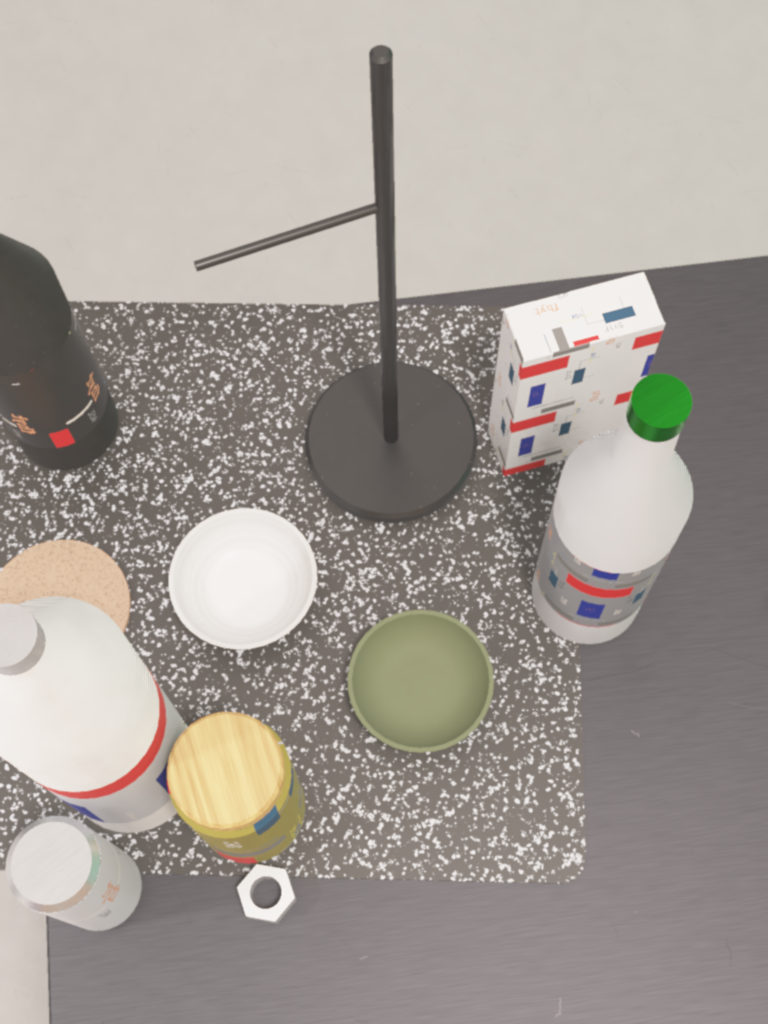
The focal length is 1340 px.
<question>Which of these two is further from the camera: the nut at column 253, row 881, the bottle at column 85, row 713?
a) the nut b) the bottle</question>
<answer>a</answer>
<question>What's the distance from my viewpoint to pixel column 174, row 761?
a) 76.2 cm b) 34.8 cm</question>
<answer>a</answer>
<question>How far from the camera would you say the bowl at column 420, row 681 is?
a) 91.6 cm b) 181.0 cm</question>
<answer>a</answer>
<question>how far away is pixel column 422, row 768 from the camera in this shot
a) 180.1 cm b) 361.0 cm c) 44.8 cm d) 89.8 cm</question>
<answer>d</answer>
